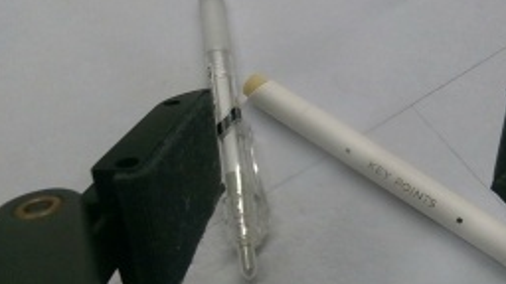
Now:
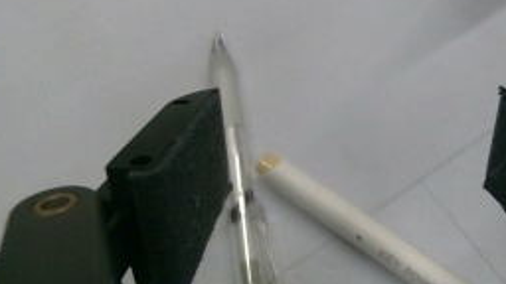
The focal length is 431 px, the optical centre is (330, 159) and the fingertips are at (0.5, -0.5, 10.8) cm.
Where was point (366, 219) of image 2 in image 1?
[358, 139]
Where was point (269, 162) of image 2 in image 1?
[257, 82]
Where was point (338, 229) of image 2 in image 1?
[328, 145]
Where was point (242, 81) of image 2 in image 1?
[231, 15]
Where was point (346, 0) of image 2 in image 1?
out of view
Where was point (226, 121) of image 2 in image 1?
[214, 48]
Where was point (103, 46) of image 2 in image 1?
out of view
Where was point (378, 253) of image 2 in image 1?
[369, 166]
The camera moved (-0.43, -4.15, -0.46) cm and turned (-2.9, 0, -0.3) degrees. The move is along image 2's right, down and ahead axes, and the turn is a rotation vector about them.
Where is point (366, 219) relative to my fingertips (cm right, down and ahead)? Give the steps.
In image 1: (358, 139)
Lens distortion: small
Corrected for the turn = (358, 139) rotated by (2.9, 0, 0.3) degrees = (358, 117)
Parallax in y = 117 - 219 = -102 px
Pixels from centre = 117 - 159 = -42 px
Depth = (focal length * move down - pixels from centre * move ahead) / parallax = (431 * (-4.15) - (-42) * (-0.46)) / (-102) = (-1788.65 - 19.32) / (-102) = -1807.97 / (-102) = 17.7 cm
Right of the camera = (x - centre x) * depth / focal length = (366 - 330) * 17.7 / 431 = 1.5 cm
Down from the camera = (y - centre y) * depth / focal length = (219 - 159) * 17.7 / 431 = 2.5 cm
Offset = (right, down, depth) - fingertips = (1.5, 2.5, 17.7) - (0.5, -0.5, 10.8) = (1.0, 3.0, 6.9) cm
Would closing now pinch that exact spot? no
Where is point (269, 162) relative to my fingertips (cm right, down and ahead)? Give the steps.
In image 1: (257, 82)
Lens distortion: small
Corrected for the turn = (257, 82) rotated by (2.9, 0, 0.3) degrees = (257, 59)
Parallax in y = 59 - 162 = -103 px
Pixels from centre = 59 - 159 = -100 px
Depth = (focal length * move down - pixels from centre * move ahead) / parallax = (431 * (-4.15) - (-100) * (-0.46)) / (-103) = (-1788.65 - 46) / (-103) = -1834.65 / (-103) = 17.8 cm
Right of the camera = (x - centre x) * depth / focal length = (269 - 330) * 17.8 / 431 = -2.5 cm
Down from the camera = (y - centre y) * depth / focal length = (162 - 159) * 17.8 / 431 = 0.1 cm
Offset = (right, down, depth) - fingertips = (-2.5, 0.1, 17.8) - (0.5, -0.5, 10.8) = (-3.0, 0.6, 7.0) cm
Would closing now pinch that exact spot? no
